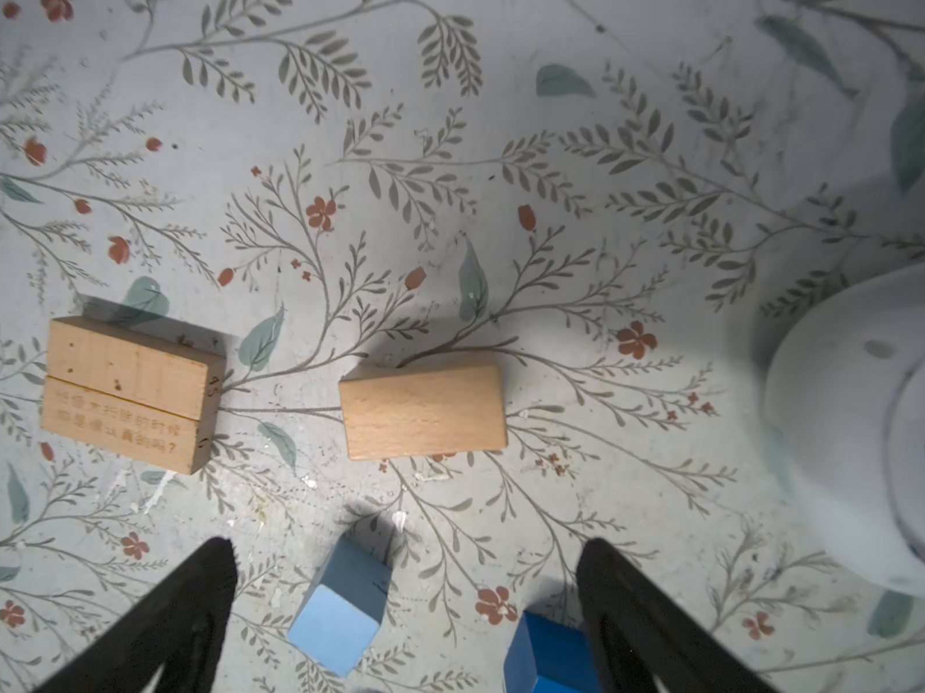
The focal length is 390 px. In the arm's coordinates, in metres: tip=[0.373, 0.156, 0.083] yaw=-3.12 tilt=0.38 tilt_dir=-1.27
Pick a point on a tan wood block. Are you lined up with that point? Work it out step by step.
Tan wood block: pixel (421, 412)
Spot straight below the gripper: (423, 440)
Offset right in the picture ≈ 0.000 m
Offset up in the picture ≈ 0.021 m
Picture right, in the arm's axes = (cos(yaw), sin(yaw)) = (cos(-3.12), sin(-3.12)) = (-1.000, -0.022)
Picture up, in the arm's axes = (-sin(yaw), cos(yaw)) = (0.022, -1.000)
Move = offset right × picture right + offset up × picture up = 0.000 × (-1.000, -0.022) + 0.021 × (0.022, -1.000) = (0.000, -0.021) m
Target = tip + move = (0.373, 0.156) + (0.000, -0.021) = (0.373, 0.135) m
Distance to move = √(0.000² + (-0.021)²) = 0.021 m
Lined up (within 0.02 m)? 0.021 ≥ 0.02, so no
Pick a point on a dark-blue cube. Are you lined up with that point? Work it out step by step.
Dark-blue cube: pixel (548, 662)
Spot straight below the gripper: (423, 440)
Offset right in the picture ≈ 0.050 m
Offset up in the picture ≈ -0.076 m
Picture right, in the arm's axes = (cos(yaw), sin(yaw)) = (cos(-3.12), sin(-3.12)) = (-1.000, -0.022)
Picture up, in the arm's axes = (-sin(yaw), cos(yaw)) = (0.022, -1.000)
Move = offset right × picture right + offset up × picture up = 0.050 × (-1.000, -0.022) + (-0.076) × (0.022, -1.000) = (-0.052, 0.075) m
Target = tip + move = (0.373, 0.156) + (-0.052, 0.075) = (0.321, 0.231) m
Distance to move = √((-0.052)² + 0.075²) = 0.091 m
Lined up (within 0.02 m)? 0.091 ≥ 0.02, so no
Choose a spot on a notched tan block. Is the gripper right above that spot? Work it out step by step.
Notched tan block: pixel (167, 376)
Spot straight below the gripper: (423, 440)
Offset right in the picture ≈ -0.109 m
Offset up in the picture ≈ 0.028 m
Picture right, in the arm's axes = (cos(yaw), sin(yaw)) = (cos(-3.12), sin(-3.12)) = (-1.000, -0.022)
Picture up, in the arm's axes = (-sin(yaw), cos(yaw)) = (0.022, -1.000)
Move = offset right × picture right + offset up × picture up = -0.109 × (-1.000, -0.022) + 0.028 × (0.022, -1.000) = (0.110, -0.026) m
Target = tip + move = (0.373, 0.156) + (0.110, -0.026) = (0.483, 0.130) m
Distance to move = √(0.110² + (-0.026)²) = 0.113 m
Lined up (within 0.02 m)? 0.113 ≥ 0.02, so no
